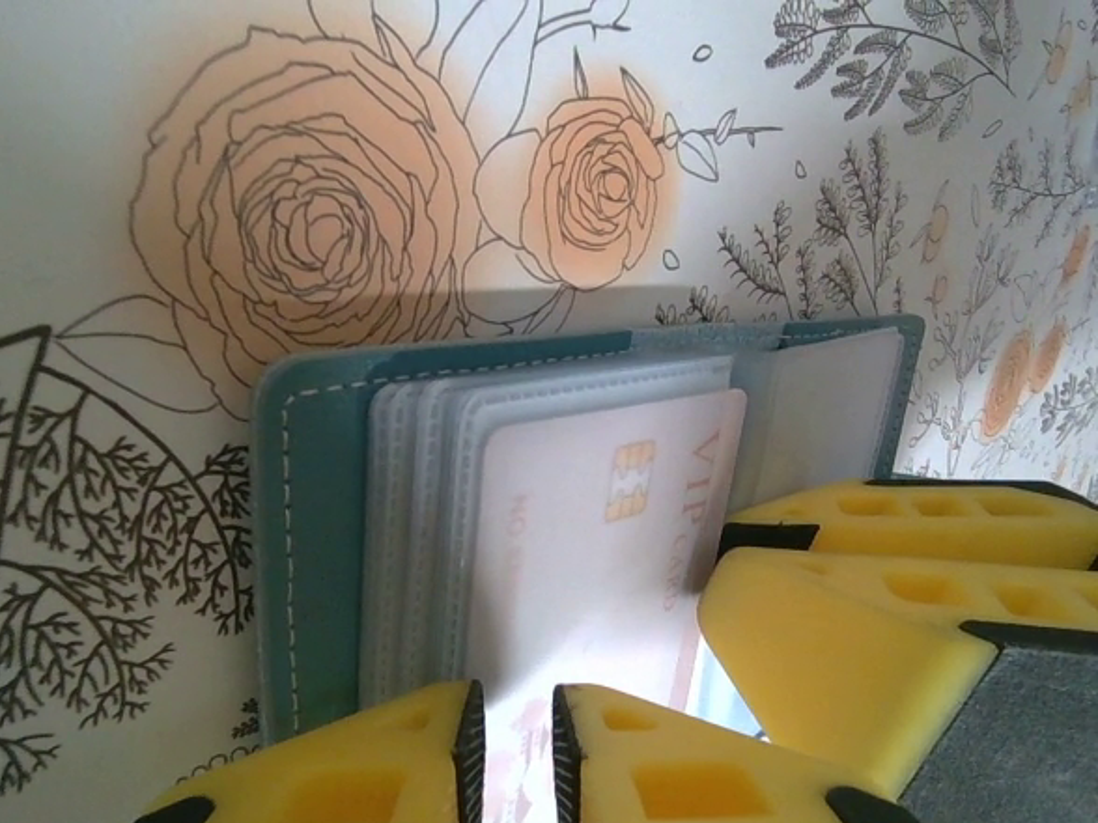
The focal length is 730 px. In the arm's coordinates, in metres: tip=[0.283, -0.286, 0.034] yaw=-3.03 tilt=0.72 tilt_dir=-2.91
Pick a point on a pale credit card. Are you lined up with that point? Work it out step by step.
Pale credit card: pixel (602, 504)
Where the gripper would land, going straight down: (491, 692)
Offset right in the image ≈ 0.019 m
Offset up in the image ≈ 0.023 m
Image right, in the arm's axes = (cos(yaw), sin(yaw)) = (cos(-3.03), sin(-3.03)) = (-0.994, -0.111)
Image up, in the arm's axes = (-sin(yaw), cos(yaw)) = (0.111, -0.994)
Move = offset right * image right + offset up * image up = 0.019 * (-0.994, -0.111) + 0.023 * (0.111, -0.994) = (-0.016, -0.025) m
Goal = tip + move = (0.283, -0.286) + (-0.016, -0.025) = (0.267, -0.311) m
Distance to move = sqrt((-0.016)^2 + (-0.025)^2) = 0.030 m
Lined up (within 0.02 m)? 0.030 >= 0.02, so no
